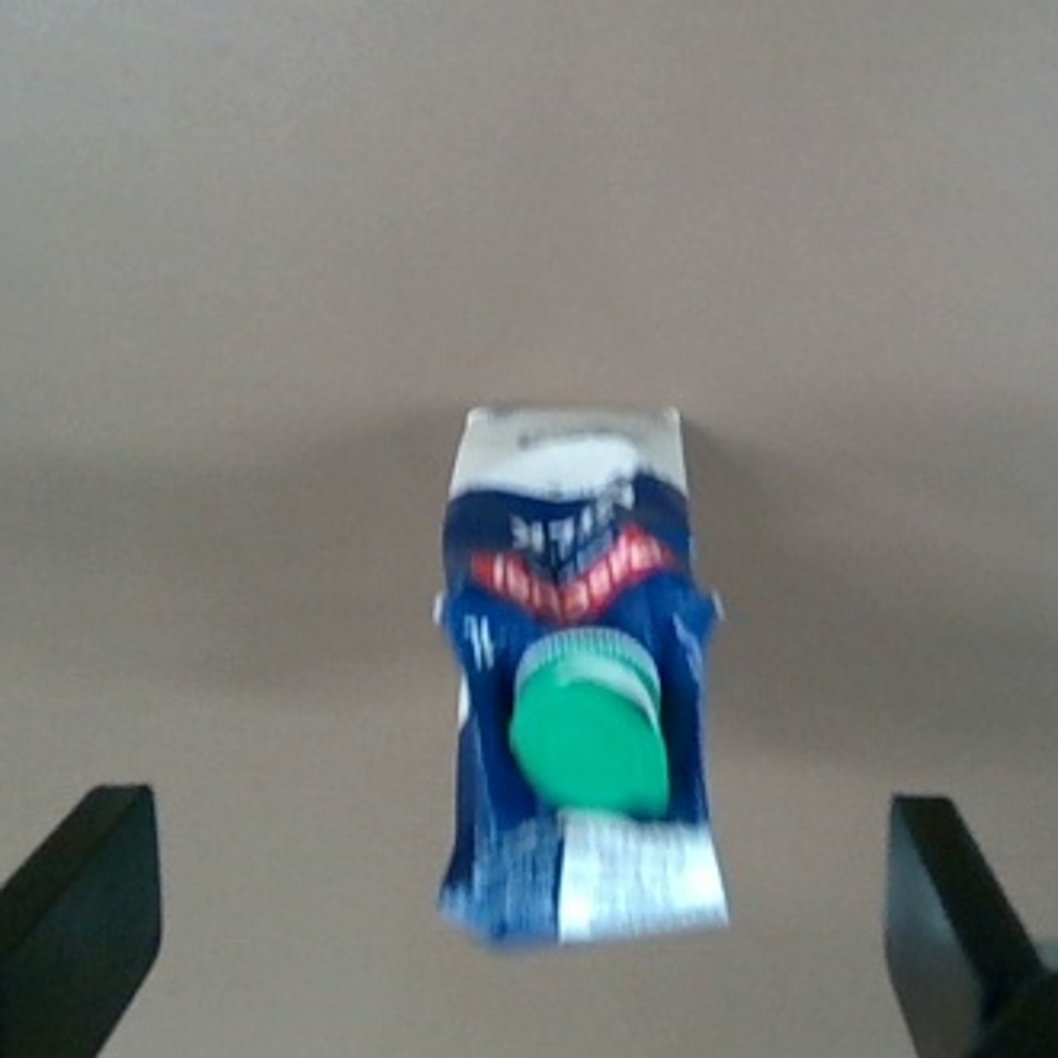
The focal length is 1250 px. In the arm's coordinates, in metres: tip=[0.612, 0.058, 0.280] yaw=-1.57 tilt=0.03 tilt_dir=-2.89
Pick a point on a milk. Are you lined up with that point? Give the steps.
Milk: pixel (581, 658)
Where the gripper would land: (563, 519)
Gap right in the image: about 0.005 m
Gap up in the image: about -0.012 m
Image right, in the arm's axes = (cos(yaw), sin(yaw)) = (cos(-1.57), sin(-1.57)) = (0.001, -1.000)
Image up, in the arm's axes = (-sin(yaw), cos(yaw)) = (1.000, 0.001)
Move = gap right * image right + gap up * image up = 0.005 * (0.001, -1.000) + (-0.012) * (1.000, 0.001) = (-0.012, -0.005) m
New position = tip + move = (0.612, 0.058) + (-0.012, -0.005) = (0.600, 0.053) m
Length of the move = sqrt((-0.012)^2 + (-0.005)^2) = 0.013 m
Lined up (within 0.02 m)? 0.013 < 0.02, so yes
